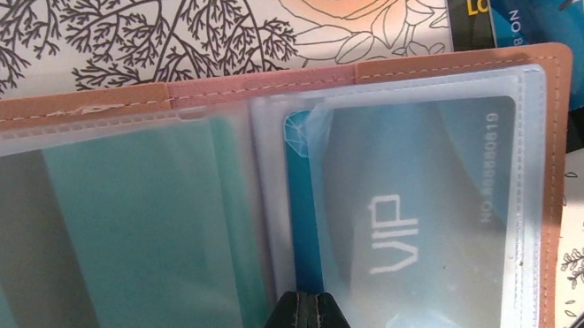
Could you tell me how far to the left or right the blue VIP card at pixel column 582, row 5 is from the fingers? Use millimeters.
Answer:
74 right
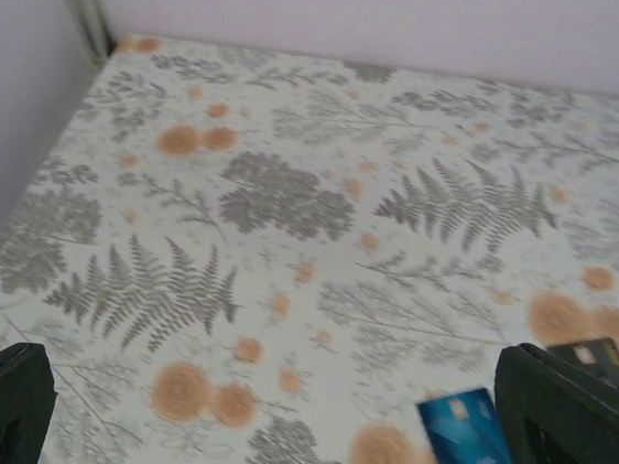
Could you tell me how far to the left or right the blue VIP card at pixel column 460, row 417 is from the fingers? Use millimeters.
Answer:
130 right
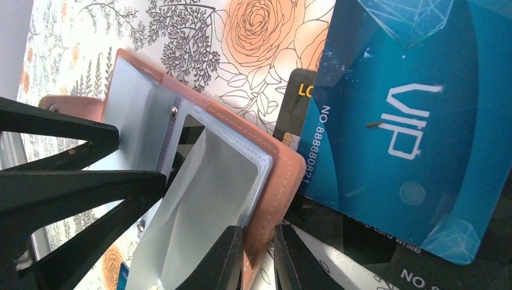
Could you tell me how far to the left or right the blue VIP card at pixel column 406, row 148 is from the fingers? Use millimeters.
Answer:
40 right
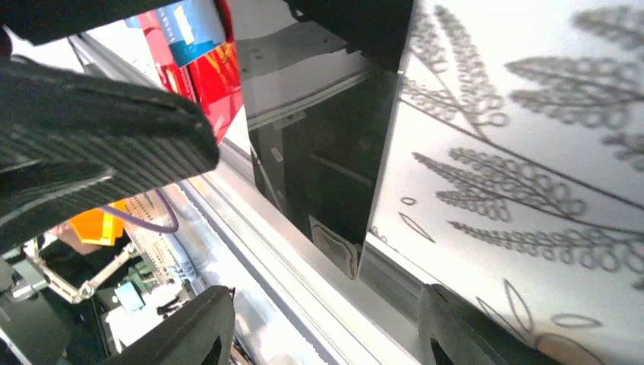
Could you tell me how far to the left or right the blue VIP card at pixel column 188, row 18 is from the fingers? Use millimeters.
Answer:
43 left
